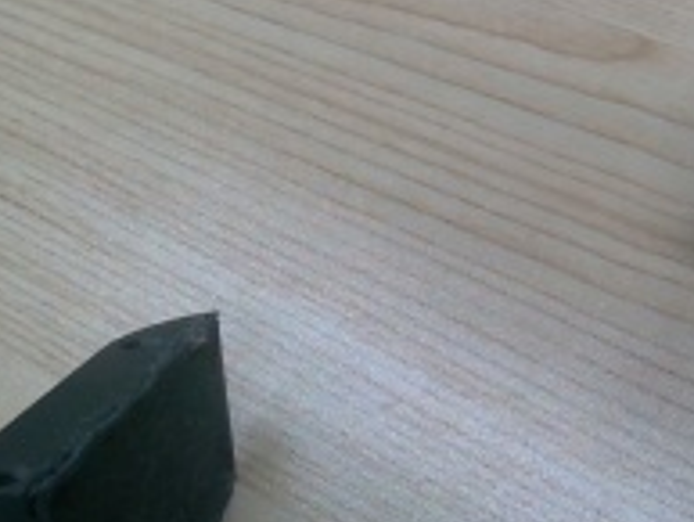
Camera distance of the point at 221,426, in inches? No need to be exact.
approx. 4 in
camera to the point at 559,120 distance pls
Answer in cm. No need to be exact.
approx. 12 cm
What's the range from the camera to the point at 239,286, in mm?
approx. 118 mm
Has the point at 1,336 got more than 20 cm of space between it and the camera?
nope
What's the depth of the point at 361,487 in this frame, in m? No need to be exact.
approx. 0.10 m
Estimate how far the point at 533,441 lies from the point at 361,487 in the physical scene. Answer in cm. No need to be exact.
approx. 2 cm
